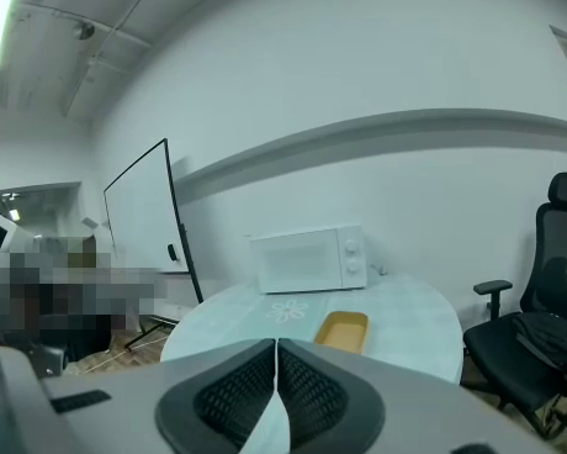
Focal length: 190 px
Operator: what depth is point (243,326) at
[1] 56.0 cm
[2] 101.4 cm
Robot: 1
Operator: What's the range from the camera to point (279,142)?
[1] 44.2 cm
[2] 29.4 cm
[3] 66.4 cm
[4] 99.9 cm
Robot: 4
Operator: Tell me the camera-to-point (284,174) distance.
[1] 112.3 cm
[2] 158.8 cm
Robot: 1
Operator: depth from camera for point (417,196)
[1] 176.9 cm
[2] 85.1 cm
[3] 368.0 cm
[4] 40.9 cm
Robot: 2
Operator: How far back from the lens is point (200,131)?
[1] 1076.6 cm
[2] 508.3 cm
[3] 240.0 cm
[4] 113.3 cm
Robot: 4
